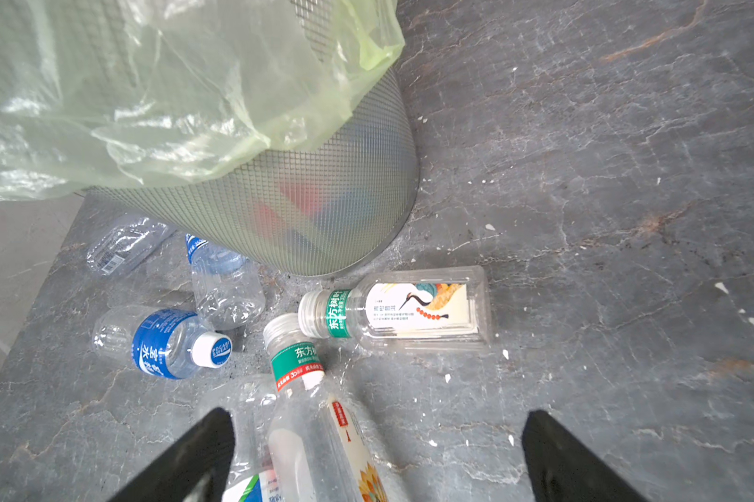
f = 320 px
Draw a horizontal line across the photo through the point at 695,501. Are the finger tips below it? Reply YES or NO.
NO.
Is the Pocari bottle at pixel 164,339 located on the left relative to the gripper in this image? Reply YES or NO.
YES
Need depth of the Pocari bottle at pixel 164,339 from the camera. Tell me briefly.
31.0 centimetres or so.
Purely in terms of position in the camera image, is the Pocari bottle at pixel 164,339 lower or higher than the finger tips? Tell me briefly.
The Pocari bottle at pixel 164,339 is higher in the camera image.
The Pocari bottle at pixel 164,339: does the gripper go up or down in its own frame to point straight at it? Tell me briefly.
Move the gripper down.
